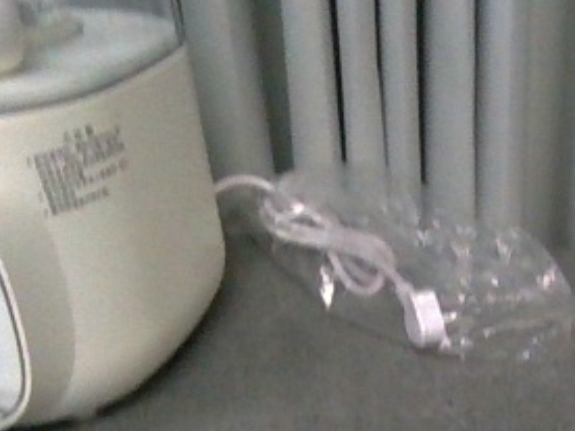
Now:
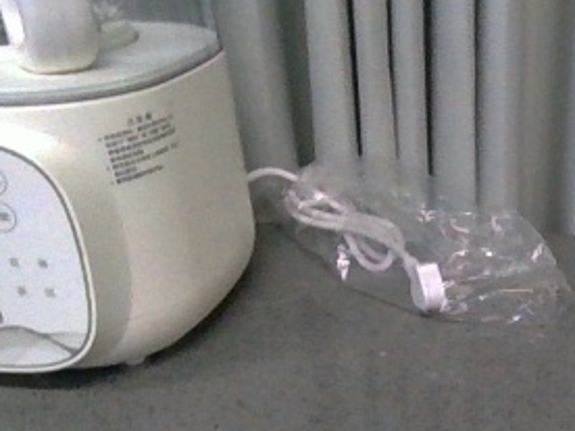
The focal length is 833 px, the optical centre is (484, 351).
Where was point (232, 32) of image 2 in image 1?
[195, 21]
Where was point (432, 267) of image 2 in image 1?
[429, 296]
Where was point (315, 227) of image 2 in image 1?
[295, 244]
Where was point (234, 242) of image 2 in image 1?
[199, 271]
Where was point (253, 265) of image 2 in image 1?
[223, 291]
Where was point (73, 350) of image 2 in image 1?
[5, 411]
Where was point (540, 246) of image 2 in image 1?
[551, 271]
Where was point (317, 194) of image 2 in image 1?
[297, 206]
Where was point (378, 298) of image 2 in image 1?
[367, 329]
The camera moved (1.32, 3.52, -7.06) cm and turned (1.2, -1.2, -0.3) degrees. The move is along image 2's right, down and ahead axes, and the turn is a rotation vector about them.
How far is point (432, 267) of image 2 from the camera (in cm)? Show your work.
In image 1: (429, 296)
Lens distortion: small
Without the rotation = (429, 296) rotated by (-1.2, 1.2, 0.3) degrees = (447, 313)
Disparity in y = 313 − 267 = 46 px
Pixels from centre = 313 − 351 = -38 px
Depth = (focal length × move down − pixels from centre × move ahead) ÷ disparity = (833 × 3.52 − (-38) × (-7.06)) ÷ 46 = (2932.16 − 268.28) ÷ 46 = 2663.88 ÷ 46 = 57.9 cm
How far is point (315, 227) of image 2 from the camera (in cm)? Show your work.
In image 1: (295, 244)
Lens distortion: small
Without the rotation = (295, 244) rotated by (-1.2, 1.2, 0.3) degrees = (314, 261)
Disparity in y = 261 − 227 = 34 px
Pixels from centre = 261 − 351 = -90 px
Depth = (focal length × move down − pixels from centre × move ahead) ÷ disparity = (833 × 3.52 − (-90) × (-7.06)) ÷ 34 = (2932.16 − 635.4) ÷ 34 = 2296.76 ÷ 34 = 67.6 cm
